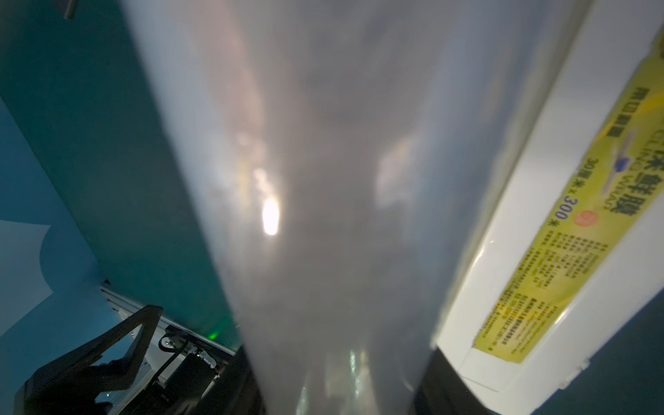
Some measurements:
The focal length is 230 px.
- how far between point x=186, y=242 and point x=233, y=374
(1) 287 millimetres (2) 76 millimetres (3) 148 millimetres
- (1)
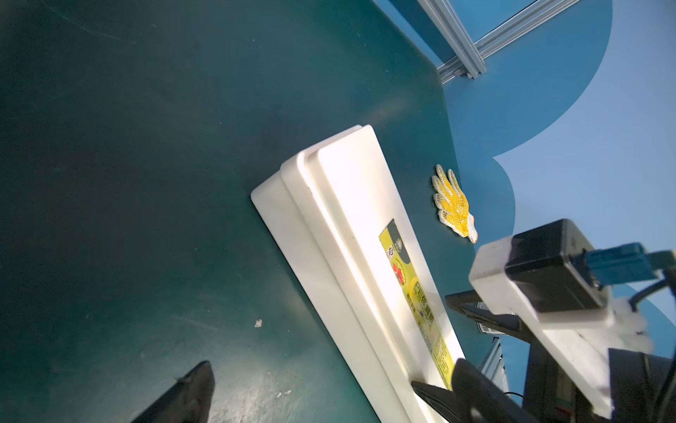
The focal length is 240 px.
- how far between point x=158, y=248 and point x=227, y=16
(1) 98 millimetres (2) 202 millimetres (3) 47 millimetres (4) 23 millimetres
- (2)
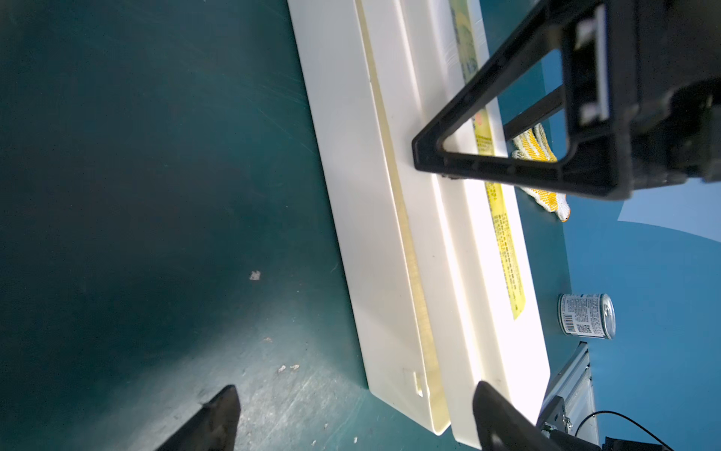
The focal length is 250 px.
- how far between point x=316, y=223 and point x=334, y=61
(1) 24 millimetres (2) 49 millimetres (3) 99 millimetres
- (3)
